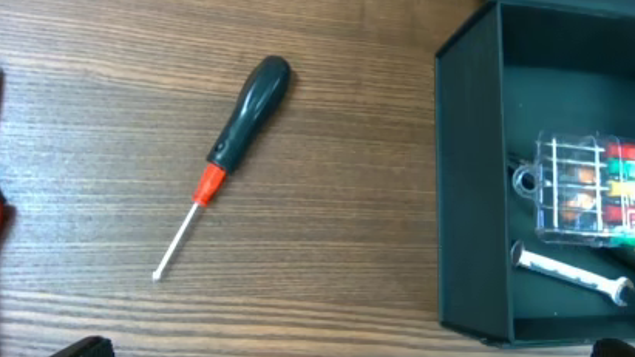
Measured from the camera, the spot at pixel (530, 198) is 0.31 m away.
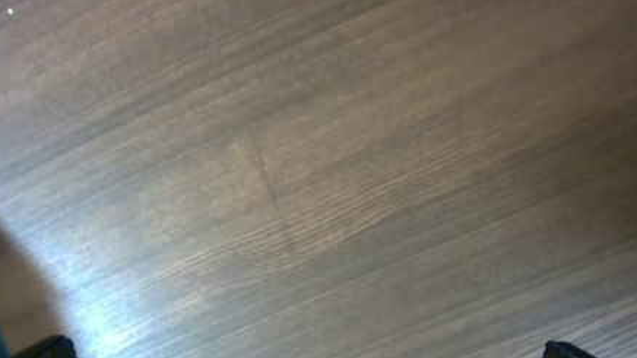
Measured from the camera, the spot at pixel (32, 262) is 0.35 m away.
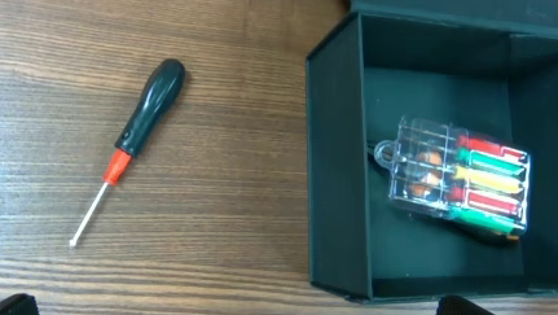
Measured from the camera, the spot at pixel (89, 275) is 0.27 m away.
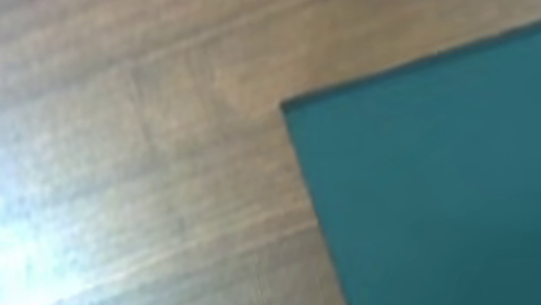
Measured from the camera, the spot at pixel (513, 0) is 0.31 m away.
